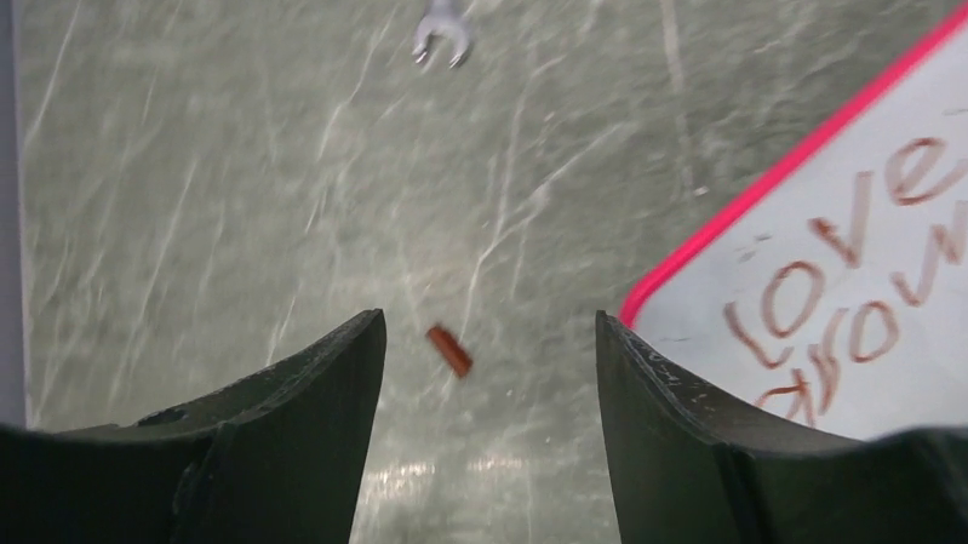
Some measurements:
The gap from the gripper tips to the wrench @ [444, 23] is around 0.324 metres.
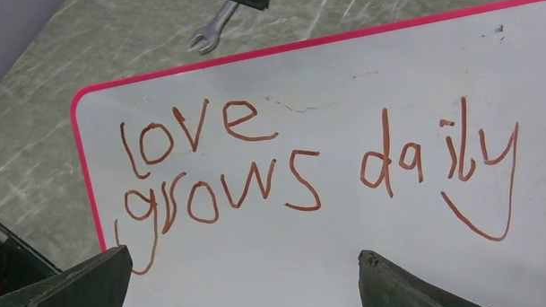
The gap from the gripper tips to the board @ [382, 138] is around 0.215 metres.
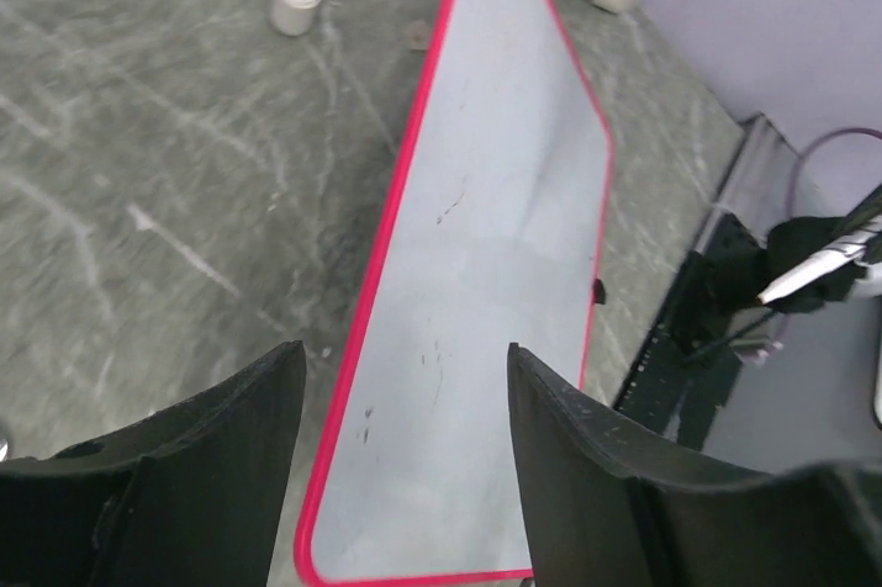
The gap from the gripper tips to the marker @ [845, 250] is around 0.207 metres.
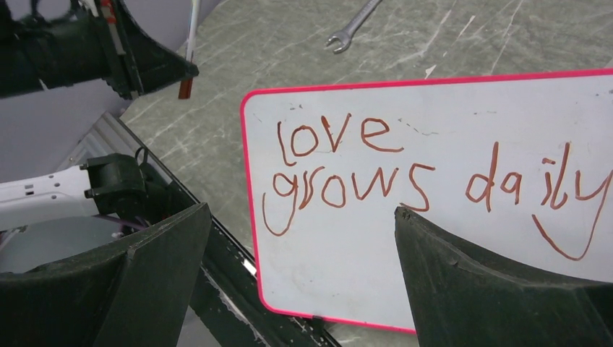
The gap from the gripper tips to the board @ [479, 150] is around 0.242 metres.
